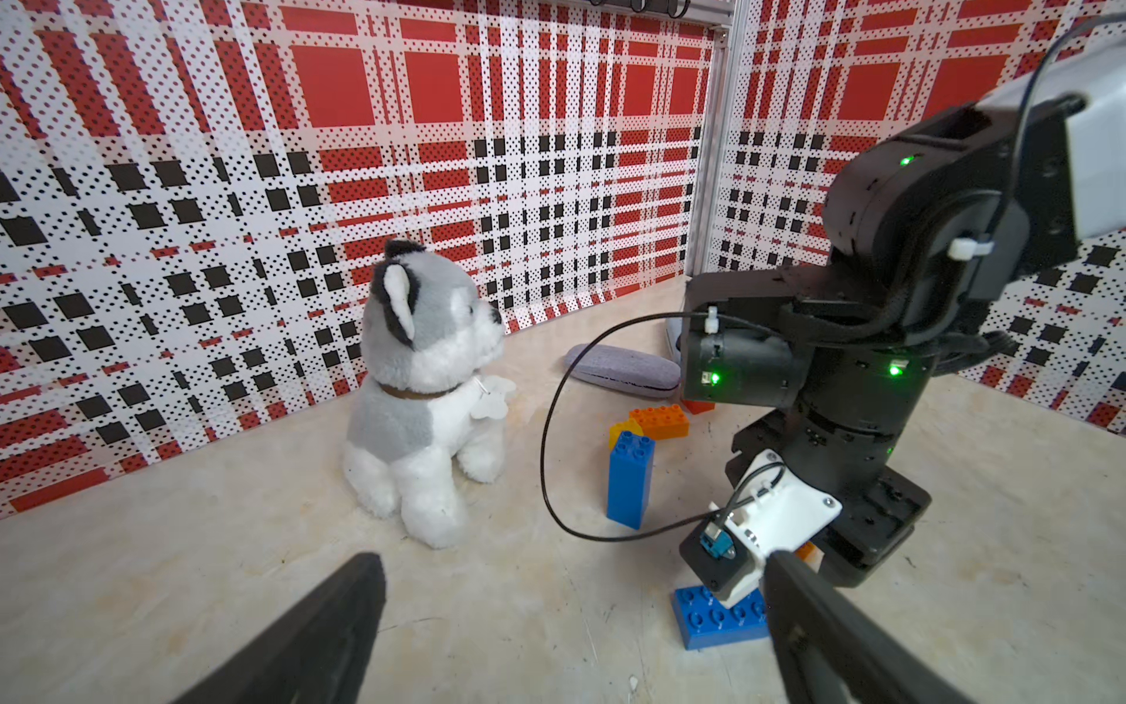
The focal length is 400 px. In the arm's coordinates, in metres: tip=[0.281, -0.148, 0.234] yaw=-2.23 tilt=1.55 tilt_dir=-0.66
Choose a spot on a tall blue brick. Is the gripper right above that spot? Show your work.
Tall blue brick: at (630, 480)
Going straight down, the gripper lands: below the picture
Error right in the picture ≈ 0.051 m
Error up in the picture ≈ 0.189 m
Picture right, in the arm's axes = (cos(yaw), sin(yaw)) = (cos(-2.23), sin(-2.23)) = (-0.612, -0.790)
Picture up, in the arm's axes = (-sin(yaw), cos(yaw)) = (0.790, -0.612)
Move = error right · picture right + error up · picture up = 0.051 · (-0.612, -0.790) + 0.189 · (0.790, -0.612) = (0.118, -0.156) m
Goal = tip + move = (0.281, -0.148) + (0.118, -0.156) = (0.399, -0.304) m
Length of the move = √(0.118² + (-0.156)²) = 0.196 m
Lined up (within 0.02 m)? 0.196 ≥ 0.02, so no
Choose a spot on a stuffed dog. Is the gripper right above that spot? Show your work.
Stuffed dog: at (426, 395)
Going straight down, the gripper lands: below the picture
Error right in the picture ≈ -0.121 m
Error up in the picture ≈ 0.213 m
Picture right, in the arm's axes = (cos(yaw), sin(yaw)) = (cos(-2.23), sin(-2.23)) = (-0.612, -0.790)
Picture up, in the arm's axes = (-sin(yaw), cos(yaw)) = (0.790, -0.612)
Move = error right · picture right + error up · picture up = -0.121 · (-0.612, -0.790) + 0.213 · (0.790, -0.612) = (0.242, -0.035) m
Goal = tip + move = (0.281, -0.148) + (0.242, -0.035) = (0.523, -0.183) m
Length of the move = √(0.242² + (-0.035)²) = 0.245 m
Lined up (within 0.02 m)? 0.245 ≥ 0.02, so no
